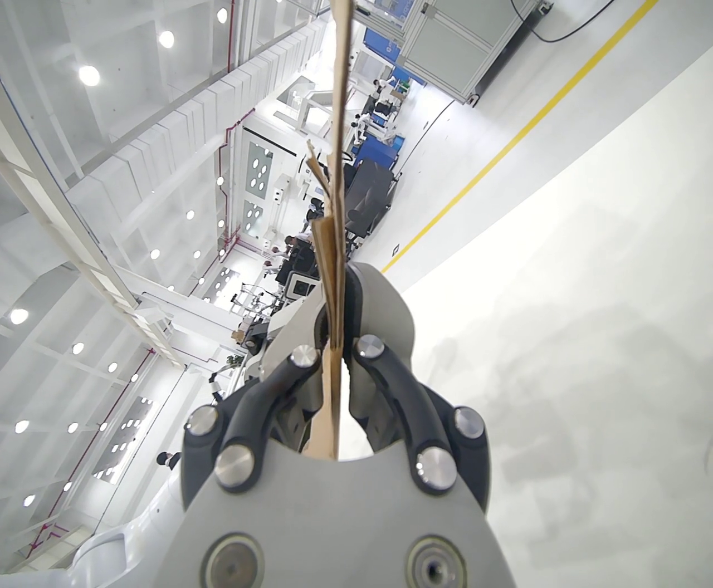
What's the camera depth reading for point (139, 248)? [meters] Number only. 4.53
Range to point (179, 251)? [meters] Number only. 5.77
Work out how far point (70, 86) is from the camera's viewpoint. [meters] Number only. 2.60
